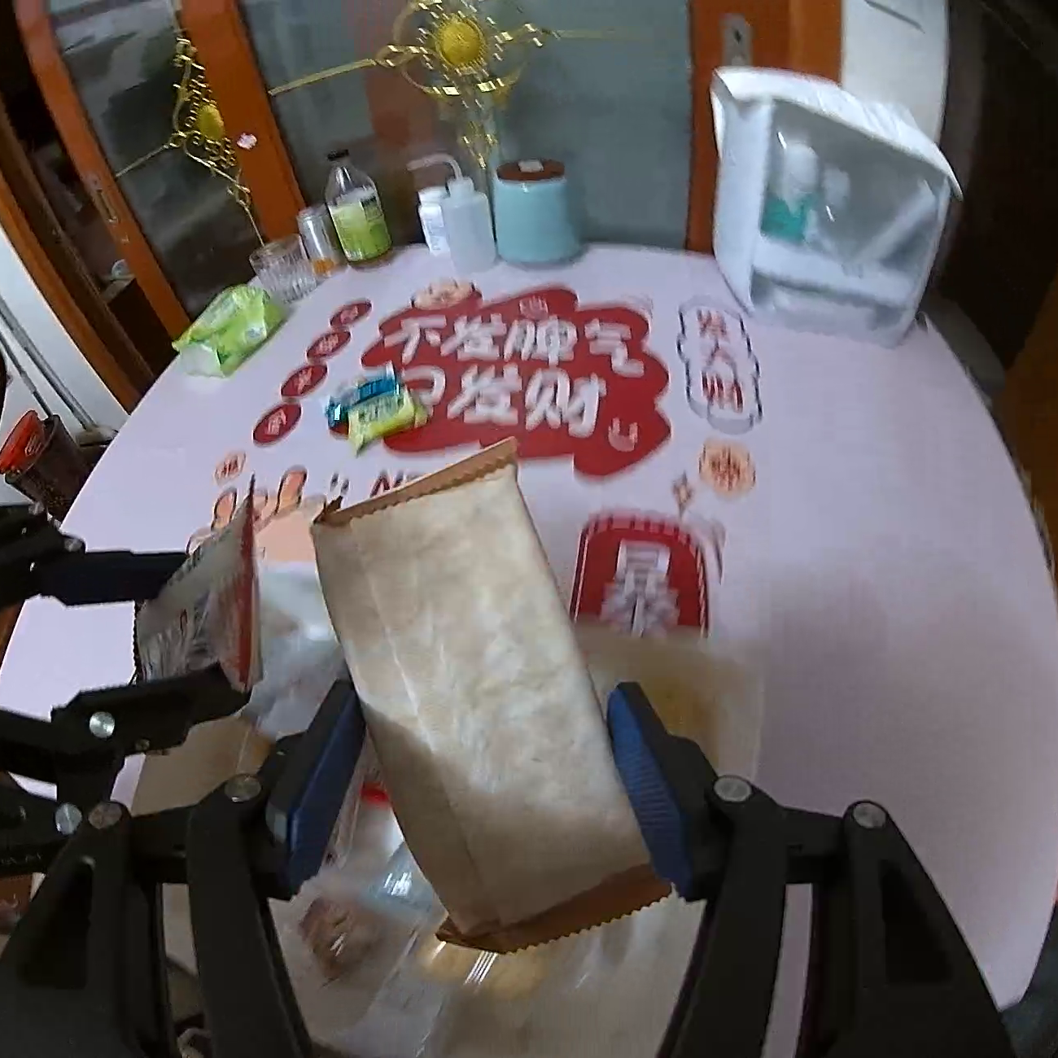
The depth of the long tan paper-look packet located at (477, 676) is 109 mm.
The width of the long tan paper-look packet located at (477, 676) is 52 mm.
